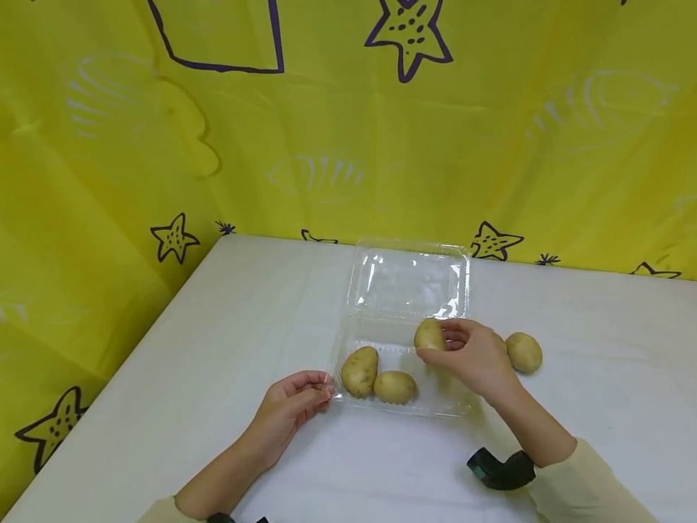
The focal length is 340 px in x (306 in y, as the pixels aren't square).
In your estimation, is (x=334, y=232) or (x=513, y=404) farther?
(x=334, y=232)

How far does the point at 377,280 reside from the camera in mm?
517

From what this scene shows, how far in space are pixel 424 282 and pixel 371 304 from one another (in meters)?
0.09

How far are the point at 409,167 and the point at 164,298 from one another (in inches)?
18.69

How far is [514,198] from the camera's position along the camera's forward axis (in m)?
0.50

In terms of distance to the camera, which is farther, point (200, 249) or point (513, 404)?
point (200, 249)

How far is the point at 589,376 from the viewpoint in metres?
0.45

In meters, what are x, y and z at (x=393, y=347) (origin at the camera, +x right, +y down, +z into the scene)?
(0.064, 0.137, 0.487)

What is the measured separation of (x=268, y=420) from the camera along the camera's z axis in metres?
0.36

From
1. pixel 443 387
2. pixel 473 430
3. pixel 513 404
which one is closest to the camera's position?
pixel 513 404

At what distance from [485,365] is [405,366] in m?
0.15

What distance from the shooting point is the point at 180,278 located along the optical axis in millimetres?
662

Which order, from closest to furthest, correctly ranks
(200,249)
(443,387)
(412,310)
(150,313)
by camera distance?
(443,387) → (412,310) → (150,313) → (200,249)

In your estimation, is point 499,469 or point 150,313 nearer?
point 499,469

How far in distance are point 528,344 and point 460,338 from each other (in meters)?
0.10

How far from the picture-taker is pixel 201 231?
0.68 m

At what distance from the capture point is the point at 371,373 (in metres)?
0.43

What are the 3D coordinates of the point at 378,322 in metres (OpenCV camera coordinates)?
(0.044, 0.100, 0.507)

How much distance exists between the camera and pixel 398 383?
413 mm

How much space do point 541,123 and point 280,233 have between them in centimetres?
47.1

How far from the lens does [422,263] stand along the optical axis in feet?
1.71

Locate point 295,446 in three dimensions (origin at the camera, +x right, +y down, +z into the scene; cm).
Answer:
(-6.1, 23.6, 39.7)

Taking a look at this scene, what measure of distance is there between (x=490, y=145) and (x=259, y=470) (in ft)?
1.65
